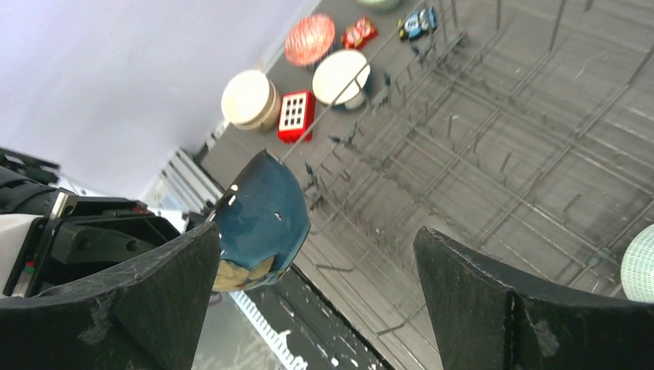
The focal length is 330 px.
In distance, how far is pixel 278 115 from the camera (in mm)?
699

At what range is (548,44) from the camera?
526mm

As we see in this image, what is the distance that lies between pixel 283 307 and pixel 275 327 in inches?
1.53

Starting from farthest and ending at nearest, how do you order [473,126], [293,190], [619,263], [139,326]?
[473,126]
[619,263]
[293,190]
[139,326]

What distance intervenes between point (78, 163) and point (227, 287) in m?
0.642

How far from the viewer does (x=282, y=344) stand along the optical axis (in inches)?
23.01

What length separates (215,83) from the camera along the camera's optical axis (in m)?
0.809

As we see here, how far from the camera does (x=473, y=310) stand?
3.60 inches

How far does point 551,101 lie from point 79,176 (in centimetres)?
90.0

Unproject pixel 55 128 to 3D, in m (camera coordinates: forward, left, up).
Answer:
(0.625, 0.508, 0.115)

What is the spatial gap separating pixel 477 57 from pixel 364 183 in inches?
11.48

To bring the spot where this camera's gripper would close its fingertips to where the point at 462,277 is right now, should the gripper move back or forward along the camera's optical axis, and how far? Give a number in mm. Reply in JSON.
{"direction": "back", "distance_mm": 52}

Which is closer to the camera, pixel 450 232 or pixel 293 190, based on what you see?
pixel 293 190

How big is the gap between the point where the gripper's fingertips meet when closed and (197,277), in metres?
0.053

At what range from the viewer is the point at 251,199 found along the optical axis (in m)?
0.230

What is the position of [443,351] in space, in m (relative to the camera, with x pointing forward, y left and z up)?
(0.113, -0.041, -0.056)

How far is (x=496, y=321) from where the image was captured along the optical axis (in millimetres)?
79

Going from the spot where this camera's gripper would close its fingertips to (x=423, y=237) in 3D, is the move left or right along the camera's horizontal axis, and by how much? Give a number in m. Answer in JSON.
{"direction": "right", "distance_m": 0.044}

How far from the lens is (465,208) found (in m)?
0.517

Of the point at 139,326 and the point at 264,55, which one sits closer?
the point at 139,326

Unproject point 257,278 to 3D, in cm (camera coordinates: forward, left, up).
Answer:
(24.5, 4.8, -6.6)

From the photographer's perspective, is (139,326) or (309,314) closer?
(139,326)

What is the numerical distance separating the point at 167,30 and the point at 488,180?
0.662m

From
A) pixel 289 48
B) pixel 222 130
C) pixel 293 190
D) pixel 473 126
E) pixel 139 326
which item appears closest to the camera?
pixel 139 326

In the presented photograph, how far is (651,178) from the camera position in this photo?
16.84 inches

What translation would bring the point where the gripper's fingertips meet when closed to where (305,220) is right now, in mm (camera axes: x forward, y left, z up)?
(107, 11, -6)

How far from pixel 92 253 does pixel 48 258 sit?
22mm
